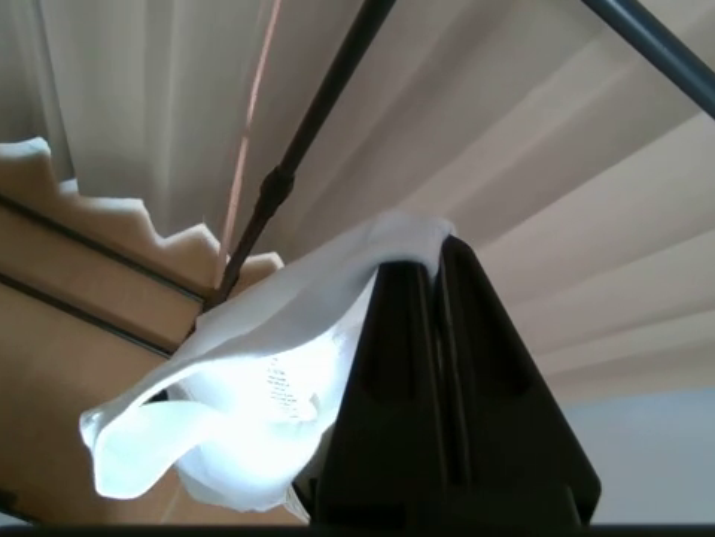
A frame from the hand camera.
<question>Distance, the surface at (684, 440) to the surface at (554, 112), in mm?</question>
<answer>817 mm.</answer>
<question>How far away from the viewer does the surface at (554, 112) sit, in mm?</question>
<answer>605 mm.</answer>
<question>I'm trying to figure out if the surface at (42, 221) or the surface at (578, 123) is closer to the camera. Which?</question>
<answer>The surface at (578, 123).</answer>
